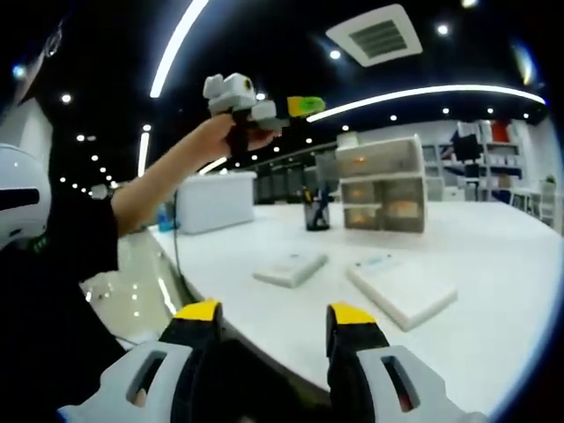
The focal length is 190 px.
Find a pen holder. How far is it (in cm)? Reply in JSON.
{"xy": [315, 211], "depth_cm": 55.5}
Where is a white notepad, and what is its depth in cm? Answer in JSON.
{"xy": [411, 293], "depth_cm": 14.7}
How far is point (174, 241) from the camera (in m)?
0.679
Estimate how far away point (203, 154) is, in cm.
27.2
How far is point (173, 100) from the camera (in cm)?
242.9
